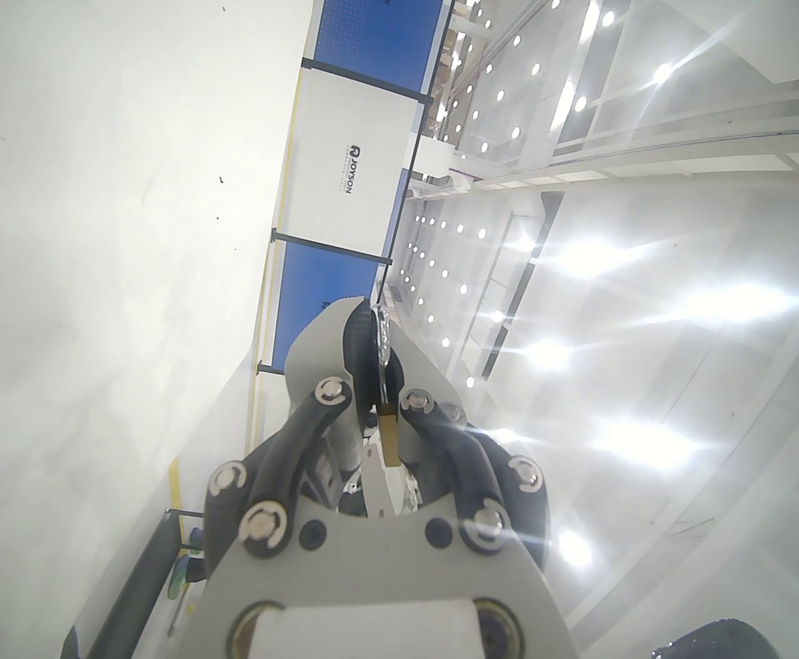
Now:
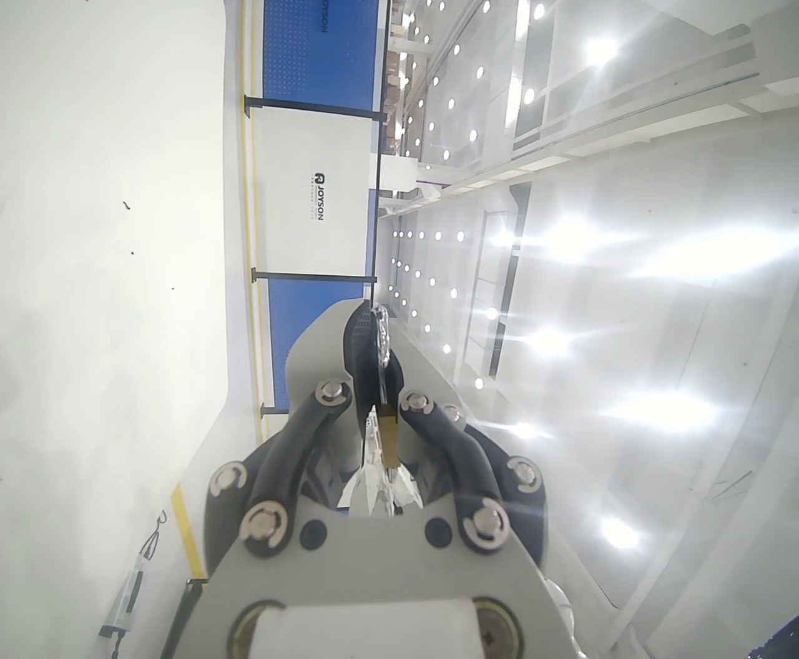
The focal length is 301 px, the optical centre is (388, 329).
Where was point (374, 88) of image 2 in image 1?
[426, 70]
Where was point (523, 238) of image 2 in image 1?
[544, 247]
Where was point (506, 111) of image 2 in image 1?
[554, 114]
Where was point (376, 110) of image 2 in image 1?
[423, 92]
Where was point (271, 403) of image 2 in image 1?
[268, 362]
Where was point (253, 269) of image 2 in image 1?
[274, 230]
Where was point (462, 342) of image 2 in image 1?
[462, 339]
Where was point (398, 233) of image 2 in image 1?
[420, 218]
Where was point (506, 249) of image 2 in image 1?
[524, 255]
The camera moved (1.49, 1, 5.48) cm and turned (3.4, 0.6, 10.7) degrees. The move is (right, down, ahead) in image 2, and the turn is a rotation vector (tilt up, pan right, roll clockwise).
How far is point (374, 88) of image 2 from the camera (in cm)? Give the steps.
In image 1: (426, 70)
Lens distortion: too large to triangulate
Estimated depth ≈ 241.7 cm
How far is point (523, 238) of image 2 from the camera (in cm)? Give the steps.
In image 1: (544, 247)
Lens distortion: small
With the camera's turn undone = (544, 247) rotated by (-3.4, -0.6, -10.7) degrees = (522, 240)
Shift in y = 240 - 238 = 2 px, too small to triangulate
Estimated depth ≈ 478.5 cm
